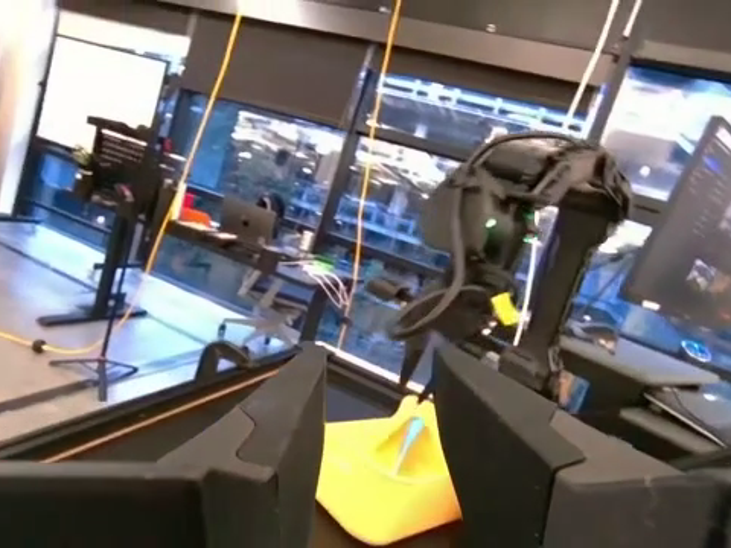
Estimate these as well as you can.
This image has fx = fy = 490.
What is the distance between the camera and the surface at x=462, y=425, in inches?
3.5 in
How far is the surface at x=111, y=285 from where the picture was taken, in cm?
286.5 cm
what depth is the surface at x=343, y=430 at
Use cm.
54.5 cm
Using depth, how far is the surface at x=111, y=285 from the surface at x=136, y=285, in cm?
73.2 cm
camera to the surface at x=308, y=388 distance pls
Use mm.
80 mm
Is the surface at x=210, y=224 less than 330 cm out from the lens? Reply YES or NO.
YES
